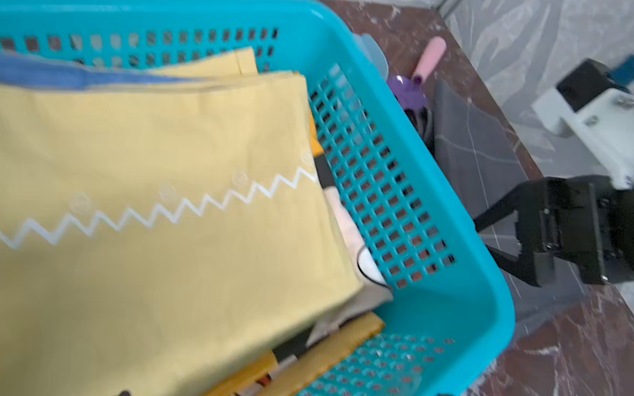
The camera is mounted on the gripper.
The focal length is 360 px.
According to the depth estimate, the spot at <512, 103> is 65.7 cm from the camera.
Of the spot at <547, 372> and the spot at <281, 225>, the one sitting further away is the spot at <547, 372>.
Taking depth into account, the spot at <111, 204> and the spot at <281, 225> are 10.9 cm apart.
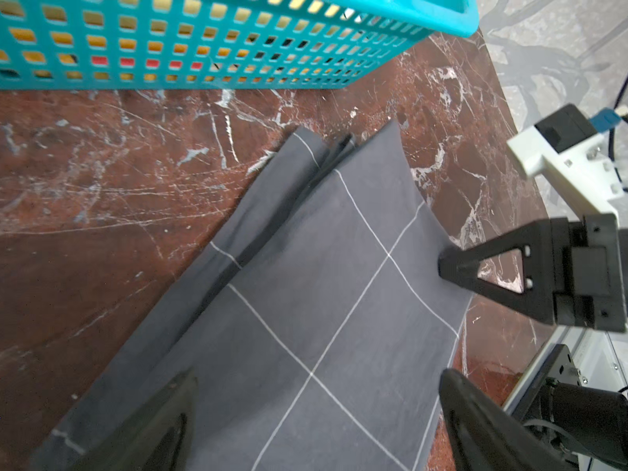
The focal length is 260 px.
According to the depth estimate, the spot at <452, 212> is 30.3 cm from the camera.
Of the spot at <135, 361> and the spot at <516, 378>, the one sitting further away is the spot at <516, 378>.
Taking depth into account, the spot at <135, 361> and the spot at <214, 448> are 5.6 cm apart.
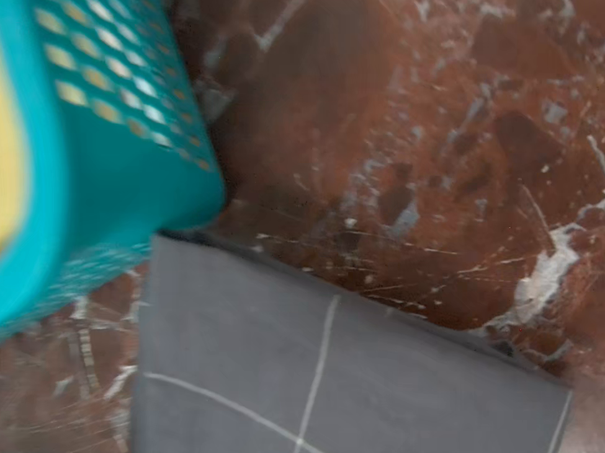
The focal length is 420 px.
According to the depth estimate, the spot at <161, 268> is 19.4 cm from the camera.
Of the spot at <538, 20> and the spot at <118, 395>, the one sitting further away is the spot at <118, 395>.
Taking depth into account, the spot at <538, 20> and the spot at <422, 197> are 7.8 cm apart.
